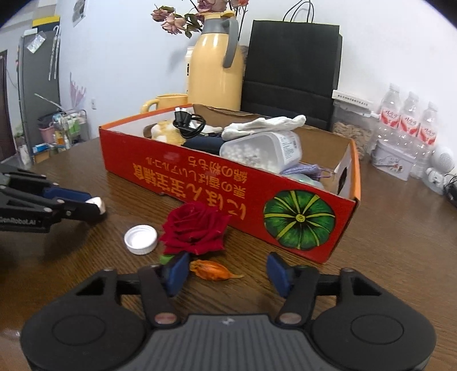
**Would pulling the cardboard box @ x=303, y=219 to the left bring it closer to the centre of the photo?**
Yes

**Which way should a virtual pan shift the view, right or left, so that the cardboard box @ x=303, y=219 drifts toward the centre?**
Right

